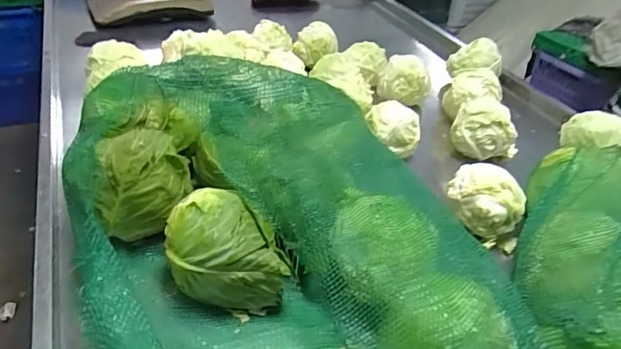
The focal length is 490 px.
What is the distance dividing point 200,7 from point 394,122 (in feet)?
3.106

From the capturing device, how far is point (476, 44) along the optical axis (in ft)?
4.390

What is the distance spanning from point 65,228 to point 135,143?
8.85 inches

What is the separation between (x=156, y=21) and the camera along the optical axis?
61.05 inches

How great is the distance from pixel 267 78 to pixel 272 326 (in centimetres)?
42.1

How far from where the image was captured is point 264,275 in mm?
633

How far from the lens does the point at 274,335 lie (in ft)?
2.072

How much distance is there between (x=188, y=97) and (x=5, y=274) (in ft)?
5.128

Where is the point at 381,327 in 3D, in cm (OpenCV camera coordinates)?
(7.8, 16.9, 54.1)

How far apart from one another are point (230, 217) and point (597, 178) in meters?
0.551

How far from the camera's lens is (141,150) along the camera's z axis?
0.696 m

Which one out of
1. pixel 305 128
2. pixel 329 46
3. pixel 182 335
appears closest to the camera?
pixel 182 335

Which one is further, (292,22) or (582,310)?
(292,22)

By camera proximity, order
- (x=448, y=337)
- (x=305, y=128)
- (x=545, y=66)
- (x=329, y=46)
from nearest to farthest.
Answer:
(x=448, y=337) → (x=305, y=128) → (x=329, y=46) → (x=545, y=66)

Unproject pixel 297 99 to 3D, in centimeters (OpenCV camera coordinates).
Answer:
(-2.2, -12.7, 83.2)

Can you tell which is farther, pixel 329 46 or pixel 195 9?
pixel 195 9

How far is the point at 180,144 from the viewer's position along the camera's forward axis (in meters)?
0.860

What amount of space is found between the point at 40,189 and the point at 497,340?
72.4cm

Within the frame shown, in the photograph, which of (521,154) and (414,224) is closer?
(414,224)

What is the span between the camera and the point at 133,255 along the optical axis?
2.437 feet

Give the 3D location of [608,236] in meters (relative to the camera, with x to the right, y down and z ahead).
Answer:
(0.366, 0.076, 0.600)

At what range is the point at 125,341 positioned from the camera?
0.537 metres

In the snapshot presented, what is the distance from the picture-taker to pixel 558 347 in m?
0.506
